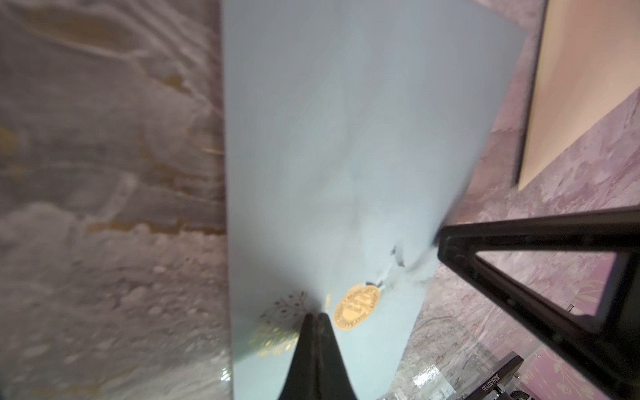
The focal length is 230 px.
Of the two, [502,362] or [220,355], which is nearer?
[220,355]

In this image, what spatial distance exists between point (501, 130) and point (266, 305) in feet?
0.412

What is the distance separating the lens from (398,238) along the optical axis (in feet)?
0.334

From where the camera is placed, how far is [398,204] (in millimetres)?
92

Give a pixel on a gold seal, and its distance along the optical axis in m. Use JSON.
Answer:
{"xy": [356, 307], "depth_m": 0.108}

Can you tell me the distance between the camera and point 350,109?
66 millimetres

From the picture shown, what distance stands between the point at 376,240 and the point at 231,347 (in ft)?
0.220

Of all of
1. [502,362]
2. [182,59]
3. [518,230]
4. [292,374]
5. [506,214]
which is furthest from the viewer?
[502,362]

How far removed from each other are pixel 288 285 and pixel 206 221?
3.8cm

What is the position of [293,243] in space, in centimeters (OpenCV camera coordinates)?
(-0.9, 1.4, 7.6)

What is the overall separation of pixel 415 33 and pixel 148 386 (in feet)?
0.433

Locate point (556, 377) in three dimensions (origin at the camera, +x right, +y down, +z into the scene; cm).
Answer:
(57.9, 40.5, 56.7)

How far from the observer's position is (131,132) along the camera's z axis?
1.78 inches

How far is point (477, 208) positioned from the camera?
0.126 metres

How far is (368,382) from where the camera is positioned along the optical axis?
153 millimetres

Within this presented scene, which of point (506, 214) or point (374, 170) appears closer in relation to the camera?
point (374, 170)

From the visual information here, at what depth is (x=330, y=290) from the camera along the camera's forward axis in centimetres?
9.5

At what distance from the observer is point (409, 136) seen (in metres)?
0.080
